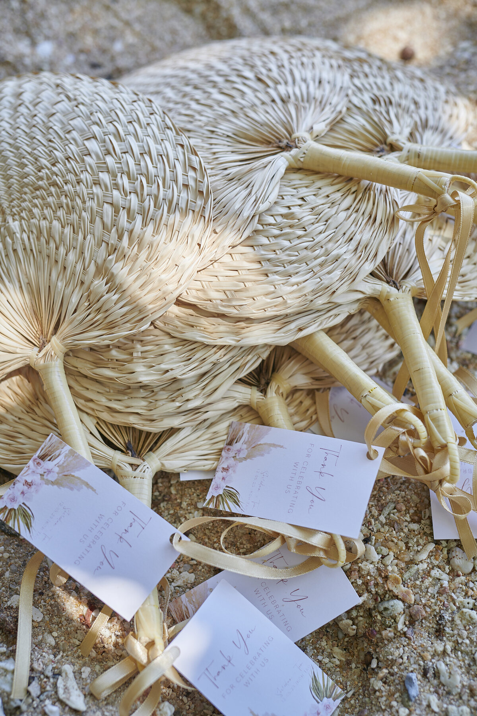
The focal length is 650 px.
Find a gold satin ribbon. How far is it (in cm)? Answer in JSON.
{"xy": [280, 535], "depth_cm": 36.7}
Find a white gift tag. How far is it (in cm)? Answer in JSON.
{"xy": [282, 595], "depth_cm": 36.5}
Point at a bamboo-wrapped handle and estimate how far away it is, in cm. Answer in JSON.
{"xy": [421, 374], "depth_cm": 36.9}
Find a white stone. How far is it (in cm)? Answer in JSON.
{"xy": [70, 689], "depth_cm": 33.7}
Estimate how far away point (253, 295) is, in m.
0.368
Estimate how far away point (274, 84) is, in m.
0.438
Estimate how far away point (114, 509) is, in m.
0.348
